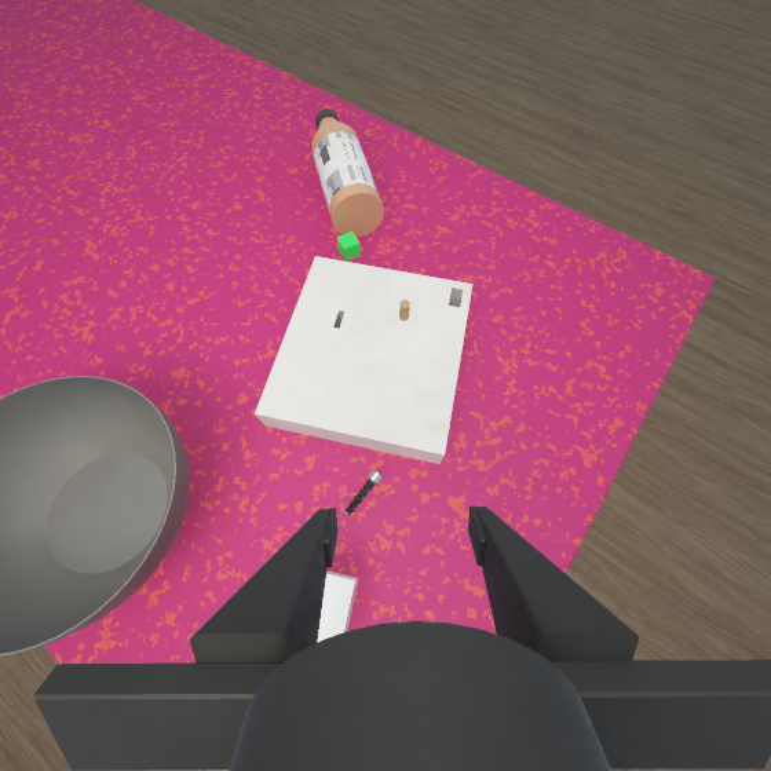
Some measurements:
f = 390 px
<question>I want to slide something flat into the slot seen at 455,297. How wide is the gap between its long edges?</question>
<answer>11 millimeters</answer>
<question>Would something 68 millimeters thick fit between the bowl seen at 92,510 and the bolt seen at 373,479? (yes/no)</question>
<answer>yes</answer>
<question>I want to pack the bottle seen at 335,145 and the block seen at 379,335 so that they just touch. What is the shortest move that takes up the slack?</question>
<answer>53 millimeters</answer>
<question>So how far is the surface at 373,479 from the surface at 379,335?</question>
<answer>131 millimeters</answer>
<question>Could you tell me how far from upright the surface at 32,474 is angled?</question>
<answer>45 degrees</answer>
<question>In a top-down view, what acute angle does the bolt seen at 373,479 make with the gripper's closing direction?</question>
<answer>52 degrees</answer>
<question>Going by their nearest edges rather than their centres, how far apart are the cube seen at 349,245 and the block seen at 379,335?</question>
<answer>27 millimeters</answer>
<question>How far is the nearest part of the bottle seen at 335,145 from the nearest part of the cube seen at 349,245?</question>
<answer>9 millimeters</answer>
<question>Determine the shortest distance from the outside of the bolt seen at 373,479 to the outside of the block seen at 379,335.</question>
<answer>19 millimeters</answer>
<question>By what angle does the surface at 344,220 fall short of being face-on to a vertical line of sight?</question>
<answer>90 degrees</answer>
